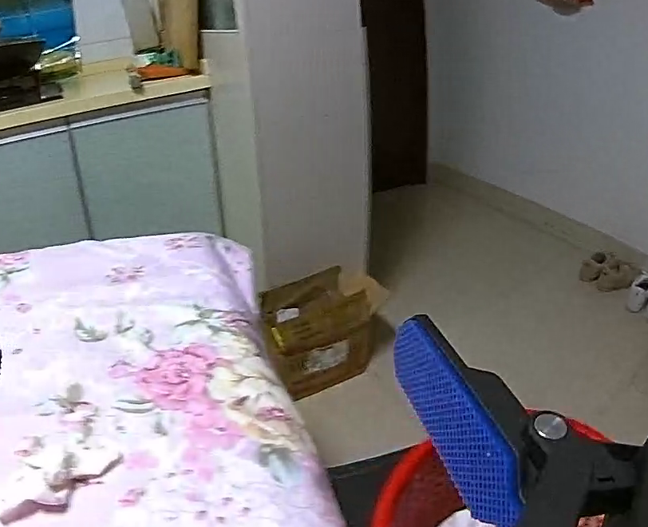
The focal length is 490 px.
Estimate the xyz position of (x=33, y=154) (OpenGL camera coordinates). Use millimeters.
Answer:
(-715, 261, -1043)

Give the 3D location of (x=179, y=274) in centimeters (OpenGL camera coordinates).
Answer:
(-15.5, -1.3, -51.6)

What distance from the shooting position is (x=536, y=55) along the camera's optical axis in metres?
1.82

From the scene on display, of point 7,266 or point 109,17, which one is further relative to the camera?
point 109,17

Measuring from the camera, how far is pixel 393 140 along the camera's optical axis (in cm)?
241.8

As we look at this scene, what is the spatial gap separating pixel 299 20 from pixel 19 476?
1.02 m

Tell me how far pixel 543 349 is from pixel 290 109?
1.03m

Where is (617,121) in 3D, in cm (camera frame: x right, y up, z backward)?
(118.0, 47.3, -161.4)

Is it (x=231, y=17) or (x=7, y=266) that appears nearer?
(x=7, y=266)

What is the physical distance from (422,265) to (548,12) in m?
1.15

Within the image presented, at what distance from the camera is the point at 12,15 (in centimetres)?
125.8

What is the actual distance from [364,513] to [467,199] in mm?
2099

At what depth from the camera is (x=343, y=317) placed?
1228mm

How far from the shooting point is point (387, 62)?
221.2 centimetres

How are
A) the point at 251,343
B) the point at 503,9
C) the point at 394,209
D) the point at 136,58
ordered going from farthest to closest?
the point at 394,209
the point at 503,9
the point at 136,58
the point at 251,343

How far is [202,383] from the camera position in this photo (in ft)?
1.21

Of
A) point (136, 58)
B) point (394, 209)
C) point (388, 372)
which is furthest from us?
point (394, 209)

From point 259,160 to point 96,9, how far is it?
0.95 metres

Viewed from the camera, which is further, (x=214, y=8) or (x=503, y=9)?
(x=503, y=9)

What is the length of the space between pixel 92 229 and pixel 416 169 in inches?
71.60

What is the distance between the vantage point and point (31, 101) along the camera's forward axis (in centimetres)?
106.0

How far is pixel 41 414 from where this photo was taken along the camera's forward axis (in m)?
0.32

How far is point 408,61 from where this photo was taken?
2.27m
